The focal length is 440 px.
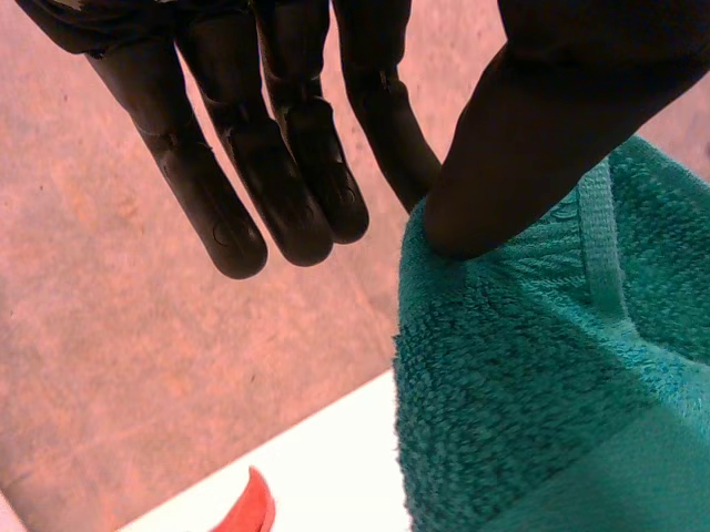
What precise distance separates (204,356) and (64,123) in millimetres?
383

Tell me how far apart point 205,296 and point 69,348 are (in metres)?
0.199

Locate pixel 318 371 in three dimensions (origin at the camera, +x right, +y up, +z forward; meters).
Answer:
(-0.060, -0.165, 0.702)

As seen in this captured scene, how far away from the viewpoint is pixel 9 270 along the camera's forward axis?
0.591 metres

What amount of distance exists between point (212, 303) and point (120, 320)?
0.130 m

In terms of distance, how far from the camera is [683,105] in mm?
874

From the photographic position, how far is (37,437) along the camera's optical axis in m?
0.606

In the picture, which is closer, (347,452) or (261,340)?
(347,452)

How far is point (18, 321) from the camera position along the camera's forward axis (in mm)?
595

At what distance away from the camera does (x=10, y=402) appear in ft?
1.956

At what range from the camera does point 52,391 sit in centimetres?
60.8

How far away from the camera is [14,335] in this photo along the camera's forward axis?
59.5 cm

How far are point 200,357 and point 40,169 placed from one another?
1.127ft

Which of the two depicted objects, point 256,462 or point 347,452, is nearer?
point 347,452

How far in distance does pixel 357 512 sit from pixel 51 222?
1.816 ft

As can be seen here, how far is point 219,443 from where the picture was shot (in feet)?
2.187

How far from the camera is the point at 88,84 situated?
60.7cm

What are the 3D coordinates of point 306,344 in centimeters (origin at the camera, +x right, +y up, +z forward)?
(-7.9, -11.9, 69.6)

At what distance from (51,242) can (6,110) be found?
184 millimetres

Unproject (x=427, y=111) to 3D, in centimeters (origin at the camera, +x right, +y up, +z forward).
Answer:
(12.1, 26.9, 73.7)
